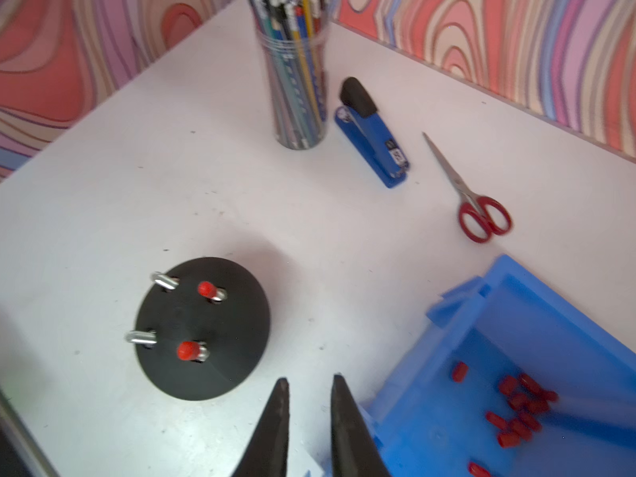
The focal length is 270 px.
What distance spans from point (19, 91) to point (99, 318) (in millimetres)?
368

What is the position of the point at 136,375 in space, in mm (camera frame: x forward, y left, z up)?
(290, 200, -141)

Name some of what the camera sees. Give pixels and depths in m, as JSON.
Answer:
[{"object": "red-handled scissors", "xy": [485, 218], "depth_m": 0.362}, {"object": "blue bin", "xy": [612, 355], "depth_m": 0.200}, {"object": "protruding screws", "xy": [142, 337], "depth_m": 0.192}, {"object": "blue stapler", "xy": [372, 136], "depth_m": 0.368}]

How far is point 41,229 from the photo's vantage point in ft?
1.165

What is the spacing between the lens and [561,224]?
1.200ft

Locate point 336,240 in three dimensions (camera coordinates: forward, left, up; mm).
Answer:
(354, -24, -2)

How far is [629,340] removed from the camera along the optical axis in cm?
31.1

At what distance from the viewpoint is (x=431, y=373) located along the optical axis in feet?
0.661

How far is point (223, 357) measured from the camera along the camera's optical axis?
0.215m

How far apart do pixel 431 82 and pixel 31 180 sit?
2.123ft

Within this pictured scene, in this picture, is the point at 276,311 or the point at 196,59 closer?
the point at 276,311

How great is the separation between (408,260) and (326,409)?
7.39 inches

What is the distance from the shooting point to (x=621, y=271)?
0.342 m

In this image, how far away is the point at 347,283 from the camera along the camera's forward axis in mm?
332

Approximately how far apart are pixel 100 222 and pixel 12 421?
0.718 feet

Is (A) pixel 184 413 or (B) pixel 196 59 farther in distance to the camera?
(B) pixel 196 59

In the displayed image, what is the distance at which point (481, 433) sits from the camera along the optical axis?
272 millimetres

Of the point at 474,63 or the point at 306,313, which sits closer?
the point at 306,313
